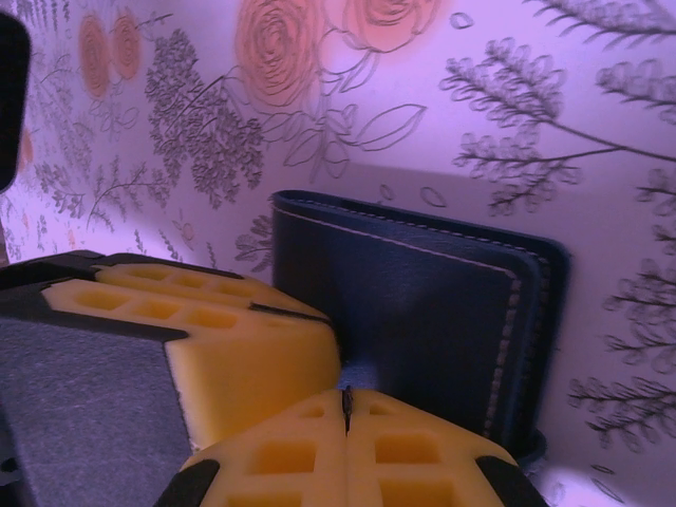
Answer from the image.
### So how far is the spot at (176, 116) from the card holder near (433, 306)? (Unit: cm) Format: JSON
{"answer_cm": 13.6}

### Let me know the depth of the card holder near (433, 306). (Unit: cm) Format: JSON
{"answer_cm": 8.4}

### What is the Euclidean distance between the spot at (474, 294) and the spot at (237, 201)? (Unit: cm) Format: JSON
{"answer_cm": 9.8}

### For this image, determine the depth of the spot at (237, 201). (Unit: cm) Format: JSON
{"answer_cm": 14.9}

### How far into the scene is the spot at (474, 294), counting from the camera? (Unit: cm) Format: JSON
{"answer_cm": 7.8}

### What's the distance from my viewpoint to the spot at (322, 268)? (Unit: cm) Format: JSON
{"answer_cm": 10.3}

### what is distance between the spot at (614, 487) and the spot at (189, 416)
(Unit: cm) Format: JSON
{"answer_cm": 8.4}

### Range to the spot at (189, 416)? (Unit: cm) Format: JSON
{"answer_cm": 7.4}

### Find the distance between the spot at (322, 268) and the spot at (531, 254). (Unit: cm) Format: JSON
{"answer_cm": 4.8}

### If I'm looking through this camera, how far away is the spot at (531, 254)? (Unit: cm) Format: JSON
{"answer_cm": 7.7}

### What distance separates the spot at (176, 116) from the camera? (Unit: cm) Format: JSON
{"answer_cm": 16.7}

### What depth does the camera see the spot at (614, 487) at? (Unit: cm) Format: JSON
{"answer_cm": 8.1}

